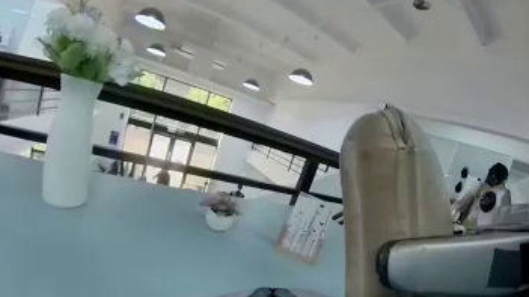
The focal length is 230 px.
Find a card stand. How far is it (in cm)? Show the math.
Pixel: (306, 231)
Edges: (288, 219), (324, 236)
Size in pixels = √((324 - 288)² + (236 - 219)²) = 40 px
Physical size ≈ 8.9 cm
Distance from the camera = focal length × physical size / size in pixels = 230 × 8.9 / 40 = 51.2 cm
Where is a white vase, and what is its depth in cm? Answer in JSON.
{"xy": [68, 156], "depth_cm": 32.4}
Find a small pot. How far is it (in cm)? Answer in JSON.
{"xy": [223, 220], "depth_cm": 47.6}
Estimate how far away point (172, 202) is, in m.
0.549
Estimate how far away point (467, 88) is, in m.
2.778
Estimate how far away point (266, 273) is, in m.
0.402
